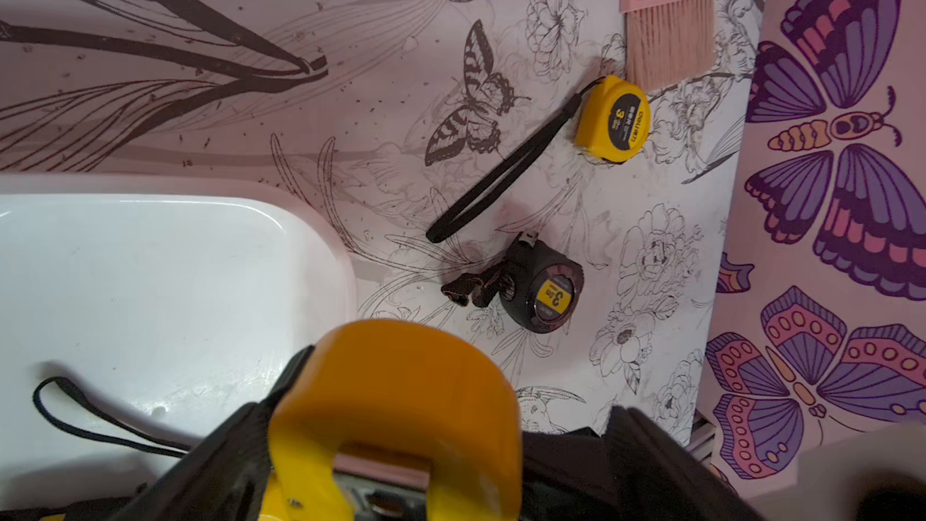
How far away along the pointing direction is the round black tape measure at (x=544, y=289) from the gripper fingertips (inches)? 5.8 inches
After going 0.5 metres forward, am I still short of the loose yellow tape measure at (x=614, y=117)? no
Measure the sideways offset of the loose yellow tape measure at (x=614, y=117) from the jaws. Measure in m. right: 0.124 metres
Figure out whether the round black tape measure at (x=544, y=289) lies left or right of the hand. right
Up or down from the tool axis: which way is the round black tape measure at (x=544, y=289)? down
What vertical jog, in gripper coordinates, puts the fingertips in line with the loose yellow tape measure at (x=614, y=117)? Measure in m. up: 0.022 metres
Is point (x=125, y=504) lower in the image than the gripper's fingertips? yes
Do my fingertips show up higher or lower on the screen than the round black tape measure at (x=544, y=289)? lower
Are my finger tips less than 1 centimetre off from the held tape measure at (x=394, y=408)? no
